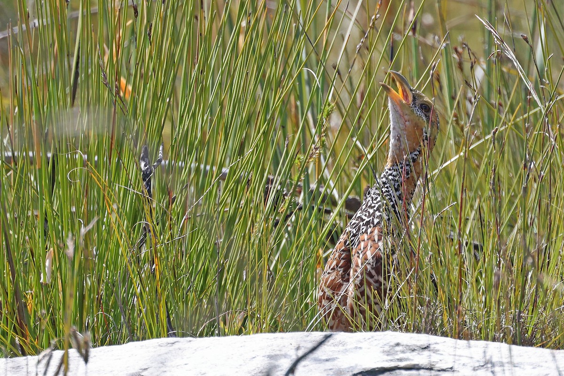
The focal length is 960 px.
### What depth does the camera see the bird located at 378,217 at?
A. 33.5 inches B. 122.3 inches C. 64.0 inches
A

